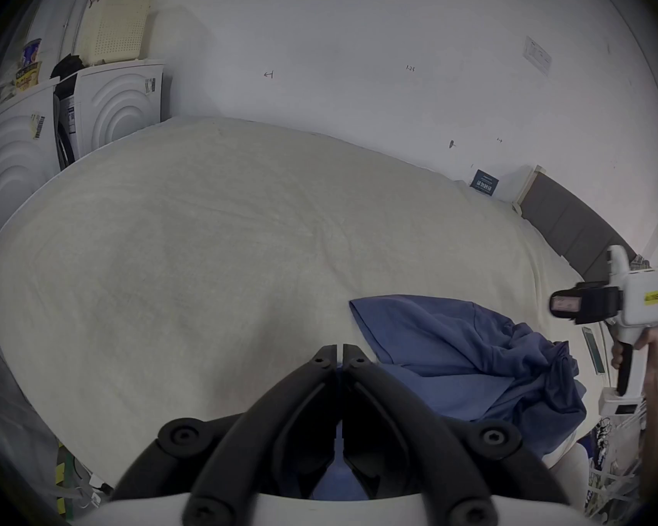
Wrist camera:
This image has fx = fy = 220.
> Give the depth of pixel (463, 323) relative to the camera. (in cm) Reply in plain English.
About 24.3 centimeters from the camera.
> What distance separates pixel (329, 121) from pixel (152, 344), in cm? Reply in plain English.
approx 109.4 centimeters
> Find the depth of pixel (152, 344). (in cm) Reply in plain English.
Approximately 16.2 centimeters.
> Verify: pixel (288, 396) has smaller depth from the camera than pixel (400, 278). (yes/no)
yes
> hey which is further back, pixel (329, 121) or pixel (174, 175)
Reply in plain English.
Farther: pixel (329, 121)
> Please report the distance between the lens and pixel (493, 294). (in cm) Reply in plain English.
Maybe 34.2 centimeters.
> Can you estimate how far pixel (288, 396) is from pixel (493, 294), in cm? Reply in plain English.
Close to 42.7 centimeters.
